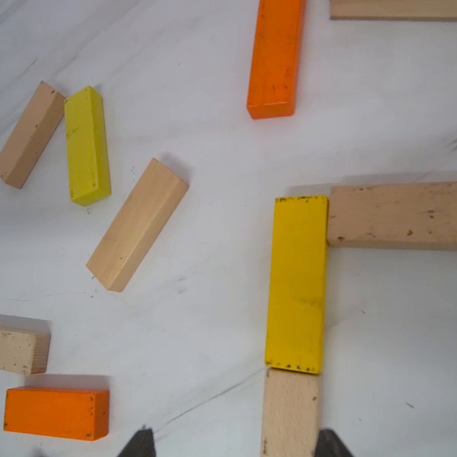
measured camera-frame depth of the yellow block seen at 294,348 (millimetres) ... 166
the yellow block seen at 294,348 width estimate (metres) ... 0.029
